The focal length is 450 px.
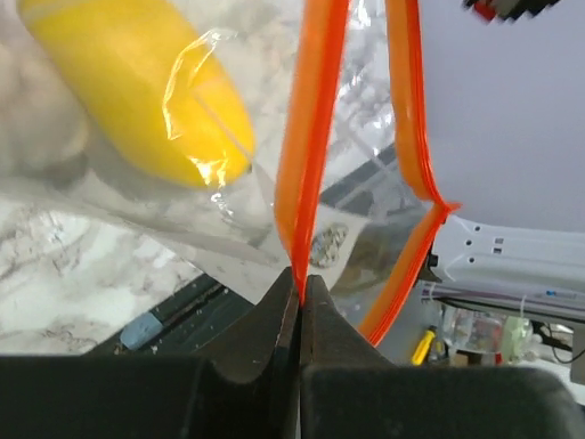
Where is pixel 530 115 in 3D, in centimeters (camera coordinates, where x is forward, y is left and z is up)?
(66.0, -36.4, 15.9)

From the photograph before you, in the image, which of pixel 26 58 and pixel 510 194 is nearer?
pixel 26 58

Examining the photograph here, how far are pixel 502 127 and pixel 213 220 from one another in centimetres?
51.7

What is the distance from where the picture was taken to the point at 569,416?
3.1cm

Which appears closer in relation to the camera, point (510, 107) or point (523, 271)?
point (523, 271)

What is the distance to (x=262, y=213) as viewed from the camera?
0.452 m

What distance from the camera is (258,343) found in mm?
85

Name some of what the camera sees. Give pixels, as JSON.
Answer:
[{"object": "red-orange zipper", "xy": [311, 120]}]

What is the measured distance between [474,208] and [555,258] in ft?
1.265

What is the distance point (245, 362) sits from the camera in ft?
0.244

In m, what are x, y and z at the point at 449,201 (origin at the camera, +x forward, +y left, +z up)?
(0.803, -0.289, 0.033)

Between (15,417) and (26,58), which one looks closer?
(15,417)

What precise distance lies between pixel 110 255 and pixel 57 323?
57 mm

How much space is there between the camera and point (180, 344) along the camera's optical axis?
39.9cm

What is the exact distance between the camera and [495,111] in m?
0.688

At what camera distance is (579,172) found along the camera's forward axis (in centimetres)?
65.2

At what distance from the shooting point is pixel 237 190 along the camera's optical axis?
0.425 meters

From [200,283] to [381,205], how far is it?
36.6cm
